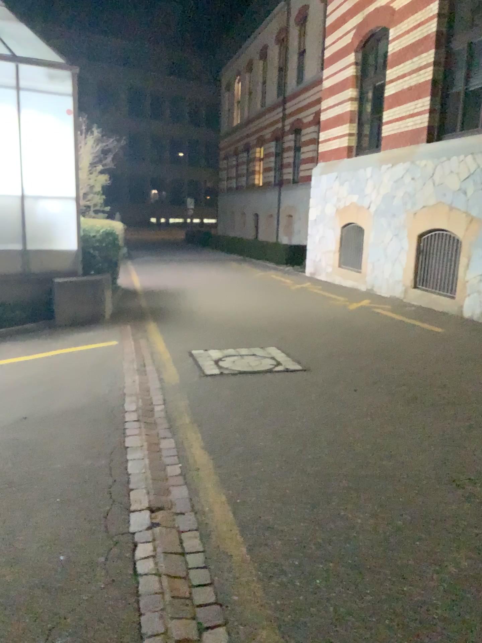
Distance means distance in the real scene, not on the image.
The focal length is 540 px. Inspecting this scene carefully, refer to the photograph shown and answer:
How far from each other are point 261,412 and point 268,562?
6.22 ft

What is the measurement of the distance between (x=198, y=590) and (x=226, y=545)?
0.33m

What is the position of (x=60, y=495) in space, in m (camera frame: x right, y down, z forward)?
(-0.99, 0.99, 2.94)

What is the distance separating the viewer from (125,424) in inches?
153

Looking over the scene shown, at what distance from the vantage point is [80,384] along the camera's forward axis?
4.77 metres

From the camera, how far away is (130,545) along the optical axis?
2.49 m

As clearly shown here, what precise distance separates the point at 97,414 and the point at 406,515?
2354mm

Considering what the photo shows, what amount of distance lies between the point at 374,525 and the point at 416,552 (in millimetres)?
266

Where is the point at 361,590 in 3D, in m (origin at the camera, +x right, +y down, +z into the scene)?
(0.50, 1.14, 2.22)

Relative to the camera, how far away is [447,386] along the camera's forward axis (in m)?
4.85

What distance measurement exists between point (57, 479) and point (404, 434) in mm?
2343

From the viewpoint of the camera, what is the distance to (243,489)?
10.0 feet

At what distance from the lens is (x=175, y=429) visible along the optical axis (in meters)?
3.89

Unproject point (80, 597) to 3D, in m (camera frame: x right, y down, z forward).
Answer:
(-0.64, 1.14, 2.15)

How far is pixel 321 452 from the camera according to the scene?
355 centimetres

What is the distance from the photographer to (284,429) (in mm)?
3918

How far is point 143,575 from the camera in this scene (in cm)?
228
